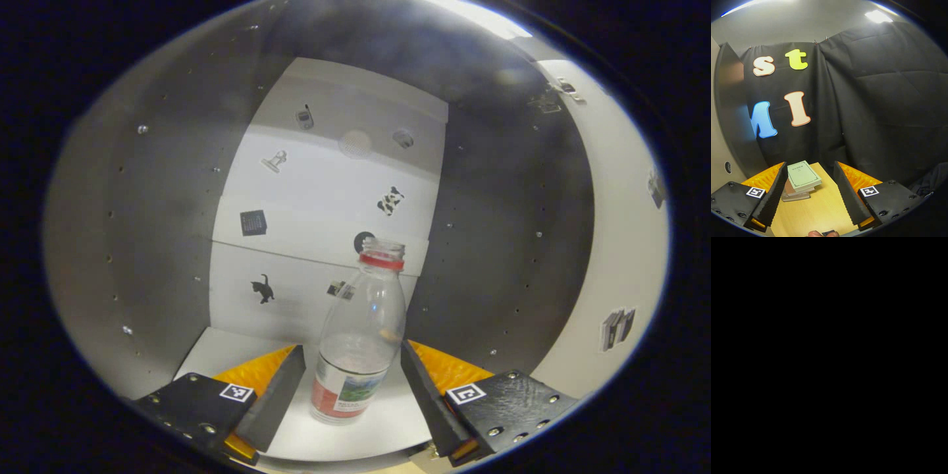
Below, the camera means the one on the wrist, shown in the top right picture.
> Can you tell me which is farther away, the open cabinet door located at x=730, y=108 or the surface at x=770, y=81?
The surface at x=770, y=81
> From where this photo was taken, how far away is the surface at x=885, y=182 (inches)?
Approximately 2.8 in
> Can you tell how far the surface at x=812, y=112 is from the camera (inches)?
Approximately 33.6 in
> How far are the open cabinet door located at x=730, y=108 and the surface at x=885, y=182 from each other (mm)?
Approximately 450 mm
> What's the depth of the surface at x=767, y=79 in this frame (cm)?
Approximately 63.6 cm
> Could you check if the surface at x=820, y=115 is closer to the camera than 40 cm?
No
